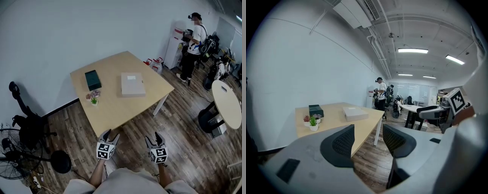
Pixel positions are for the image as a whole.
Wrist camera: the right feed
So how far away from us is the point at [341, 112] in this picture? 66.4 cm
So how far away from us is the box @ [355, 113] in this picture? 55.1 cm
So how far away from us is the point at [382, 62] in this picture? 262.2 cm
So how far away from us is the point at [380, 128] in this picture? 152.3 cm
